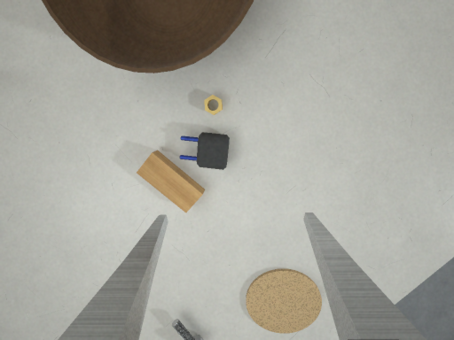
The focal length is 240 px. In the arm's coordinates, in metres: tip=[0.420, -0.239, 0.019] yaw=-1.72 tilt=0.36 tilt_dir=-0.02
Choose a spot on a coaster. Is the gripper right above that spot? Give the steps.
Coaster: at (283, 301)
Where the gripper would land: (239, 170)
Error right in the image: about 0.049 m
Error up in the image: about -0.155 m
Image right, in the arm's axes = (cos(yaw), sin(yaw)) = (cos(-1.72), sin(-1.72)) = (-0.149, -0.989)
Image up, in the arm's axes = (-sin(yaw), cos(yaw)) = (0.989, -0.149)
Move = error right * image right + error up * image up = 0.049 * (-0.149, -0.989) + (-0.155) * (0.989, -0.149) = (-0.161, -0.025) m
Target = tip + move = (0.420, -0.239) + (-0.161, -0.025) = (0.259, -0.264) m
Length of the move = sqrt((-0.161)^2 + (-0.025)^2) = 0.163 m
Lined up (within 0.02 m)? 0.163 >= 0.02, so no
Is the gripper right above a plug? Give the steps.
Plug: at (209, 150)
Where the gripper would land: (239, 170)
Error right in the image: about -0.027 m
Error up in the image: about 0.025 m
Image right, in the arm's axes = (cos(yaw), sin(yaw)) = (cos(-1.72), sin(-1.72)) = (-0.149, -0.989)
Image up, in the arm's axes = (-sin(yaw), cos(yaw)) = (0.989, -0.149)
Move = error right * image right + error up * image up = -0.027 * (-0.149, -0.989) + 0.025 * (0.989, -0.149) = (0.029, 0.023) m
Target = tip + move = (0.420, -0.239) + (0.029, 0.023) = (0.449, -0.216) m
Length of the move = sqrt(0.029^2 + 0.023^2) = 0.037 m
Lined up (within 0.02 m)? 0.037 >= 0.02, so no
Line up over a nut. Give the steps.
Nut: at (207, 104)
Where the gripper would land: (239, 170)
Error right in the image: about -0.028 m
Error up in the image: about 0.067 m
Image right, in the arm's axes = (cos(yaw), sin(yaw)) = (cos(-1.72), sin(-1.72)) = (-0.149, -0.989)
Image up, in the arm's axes = (-sin(yaw), cos(yaw)) = (0.989, -0.149)
Move = error right * image right + error up * image up = -0.028 * (-0.149, -0.989) + 0.067 * (0.989, -0.149) = (0.070, 0.018) m
Target = tip + move = (0.420, -0.239) + (0.070, 0.018) = (0.490, -0.221) m
Length of the move = sqrt(0.070^2 + 0.018^2) = 0.072 m
Lined up before the move (within 0.02 m)? 0.072 >= 0.02, so no
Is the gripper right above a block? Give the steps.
Block: at (170, 181)
Where the gripper would land: (239, 170)
Error right in the image: about -0.068 m
Error up in the image: about -0.006 m
Image right, in the arm's axes = (cos(yaw), sin(yaw)) = (cos(-1.72), sin(-1.72)) = (-0.149, -0.989)
Image up, in the arm's axes = (-sin(yaw), cos(yaw)) = (0.989, -0.149)
Move = error right * image right + error up * image up = -0.068 * (-0.149, -0.989) + (-0.006) * (0.989, -0.149) = (0.004, 0.068) m
Target = tip + move = (0.420, -0.239) + (0.004, 0.068) = (0.424, -0.171) m
Length of the move = sqrt(0.004^2 + 0.068^2) = 0.068 m
Lined up (within 0.02 m)? 0.068 >= 0.02, so no
